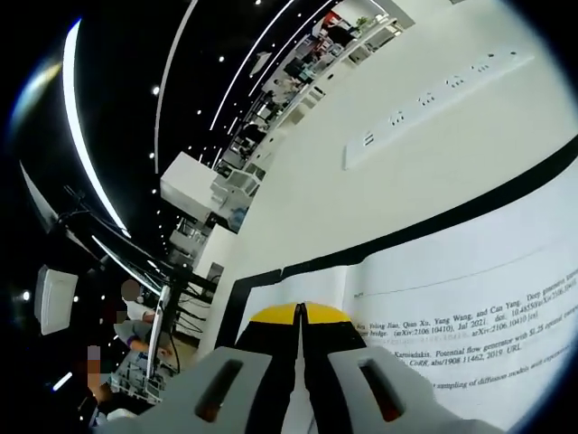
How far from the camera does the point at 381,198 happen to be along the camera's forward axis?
13.8 centimetres

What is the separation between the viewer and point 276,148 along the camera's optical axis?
2342 millimetres

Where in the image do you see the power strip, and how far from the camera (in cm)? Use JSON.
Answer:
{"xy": [428, 102], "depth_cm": 12.8}

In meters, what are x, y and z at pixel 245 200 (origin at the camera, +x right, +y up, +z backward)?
(-0.962, 0.393, -3.451)

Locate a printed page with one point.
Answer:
[470, 307]

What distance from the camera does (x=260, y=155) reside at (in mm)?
2553

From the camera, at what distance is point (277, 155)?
72.3 centimetres

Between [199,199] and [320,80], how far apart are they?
347.1 cm

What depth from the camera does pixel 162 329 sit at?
0.33 m

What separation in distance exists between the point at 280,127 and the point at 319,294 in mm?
2464

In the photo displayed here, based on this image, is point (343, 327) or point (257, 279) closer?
point (343, 327)

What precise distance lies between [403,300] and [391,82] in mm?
313

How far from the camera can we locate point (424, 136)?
4.73 inches

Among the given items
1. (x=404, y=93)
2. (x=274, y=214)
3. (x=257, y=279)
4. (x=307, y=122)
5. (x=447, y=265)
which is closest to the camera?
(x=447, y=265)

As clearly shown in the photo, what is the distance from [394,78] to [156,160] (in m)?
4.50

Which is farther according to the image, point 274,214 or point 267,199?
point 267,199

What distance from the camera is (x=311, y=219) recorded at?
0.22 meters

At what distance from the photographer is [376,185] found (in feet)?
0.49

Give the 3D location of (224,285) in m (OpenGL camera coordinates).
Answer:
(-0.176, -0.155, -0.422)
